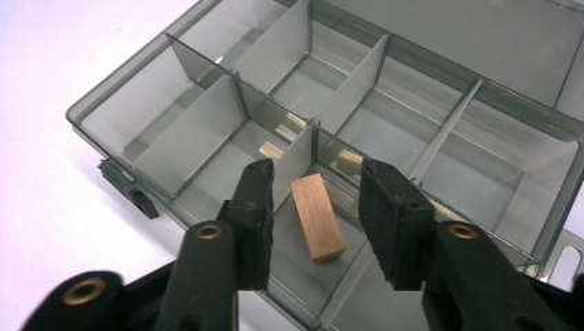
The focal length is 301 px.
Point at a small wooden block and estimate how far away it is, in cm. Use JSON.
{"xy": [317, 215], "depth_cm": 12.8}
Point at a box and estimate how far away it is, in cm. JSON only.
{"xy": [207, 130], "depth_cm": 15.1}
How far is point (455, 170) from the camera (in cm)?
15.9
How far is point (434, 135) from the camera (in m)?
0.168
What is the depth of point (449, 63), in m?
0.138
